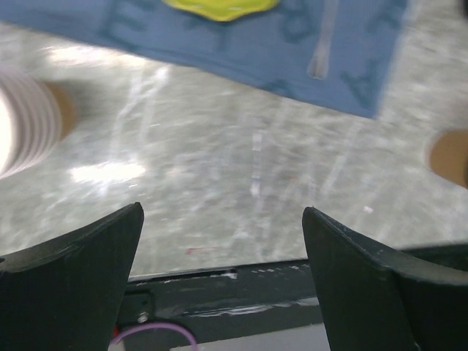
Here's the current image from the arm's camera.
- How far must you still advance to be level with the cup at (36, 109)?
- 9.0 cm
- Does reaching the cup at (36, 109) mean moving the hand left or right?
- left
